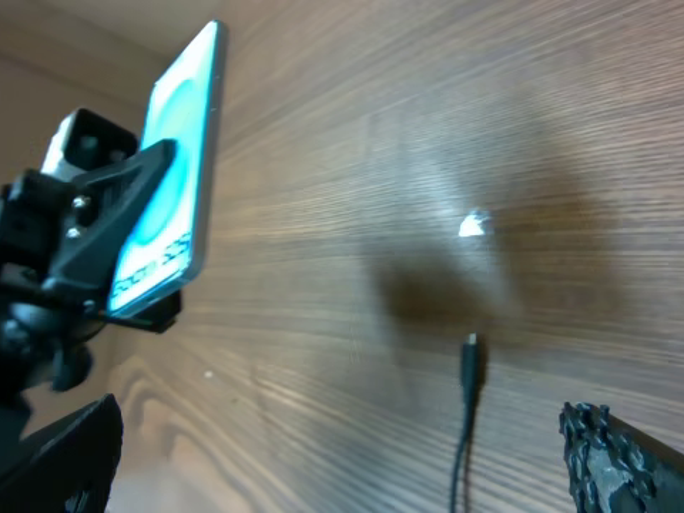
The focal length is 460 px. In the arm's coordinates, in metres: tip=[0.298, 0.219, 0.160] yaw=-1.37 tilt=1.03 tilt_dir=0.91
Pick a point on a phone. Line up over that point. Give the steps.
Phone: pixel (164, 250)
Going straight down, the gripper lands at: (627, 406)
Error right in the image: about -0.112 m
Error up in the image: about 0.062 m
Image right, in the arm's axes = (cos(yaw), sin(yaw)) = (cos(-1.37), sin(-1.37)) = (0.199, -0.980)
Image up, in the arm's axes = (-sin(yaw), cos(yaw)) = (0.980, 0.199)
Move = error right * image right + error up * image up = -0.112 * (0.199, -0.980) + 0.062 * (0.980, 0.199) = (0.038, 0.122) m
Target = tip + move = (0.298, 0.219) + (0.038, 0.122) = (0.336, 0.341) m
Length of the move = sqrt(0.038^2 + 0.122^2) = 0.128 m
Lined up already (within 0.02 m)? 0.128 >= 0.02, so no
